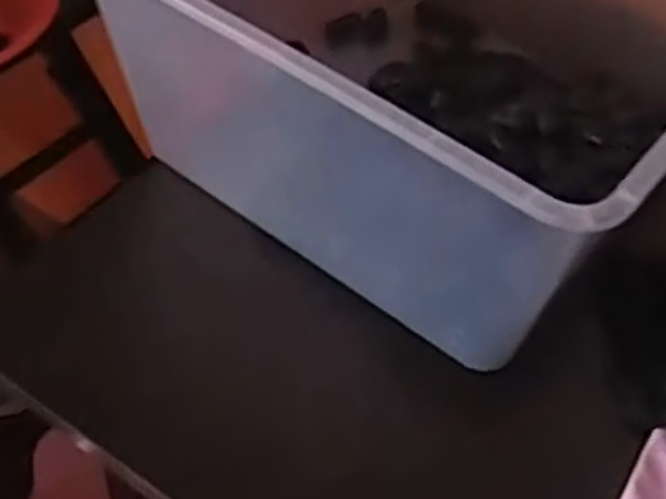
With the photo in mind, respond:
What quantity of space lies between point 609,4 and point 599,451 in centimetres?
30.3

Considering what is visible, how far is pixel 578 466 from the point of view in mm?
502

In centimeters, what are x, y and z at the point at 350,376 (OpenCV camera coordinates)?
(1.2, 8.5, 58.6)

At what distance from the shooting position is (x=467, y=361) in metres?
0.424

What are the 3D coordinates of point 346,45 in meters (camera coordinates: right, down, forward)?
(0.010, -0.144, 0.619)

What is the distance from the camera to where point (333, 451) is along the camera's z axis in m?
0.588

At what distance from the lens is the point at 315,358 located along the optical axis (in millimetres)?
594

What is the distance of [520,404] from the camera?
20.68 inches

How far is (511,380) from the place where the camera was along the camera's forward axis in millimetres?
528

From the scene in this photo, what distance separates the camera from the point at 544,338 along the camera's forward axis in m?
0.509

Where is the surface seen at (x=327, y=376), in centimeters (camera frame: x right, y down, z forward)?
(-0.4, 8.6, 59.3)

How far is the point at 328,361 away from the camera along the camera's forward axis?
0.592 metres

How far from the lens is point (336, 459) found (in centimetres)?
58.7
